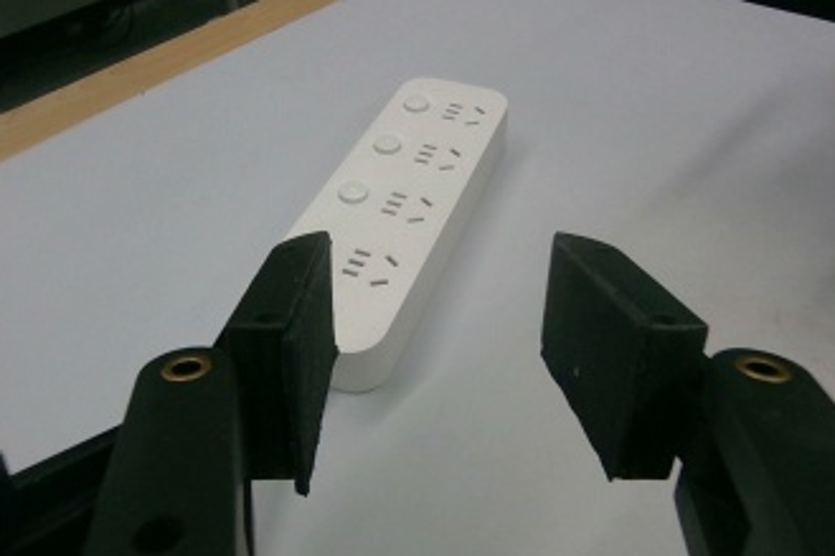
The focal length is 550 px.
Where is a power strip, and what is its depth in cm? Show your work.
Pixel: (409, 214)
Edges: (322, 192), (449, 256)
Size in the image = √((449 - 322)² + (256 - 192)²) = 142 px
Real size ≈ 7.2 cm
Depth = focal length · real size / size in the image = 550 · 7.2 / 142 = 27.9 cm
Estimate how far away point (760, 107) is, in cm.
36.2
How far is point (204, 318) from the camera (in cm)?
27.3
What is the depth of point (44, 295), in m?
0.288
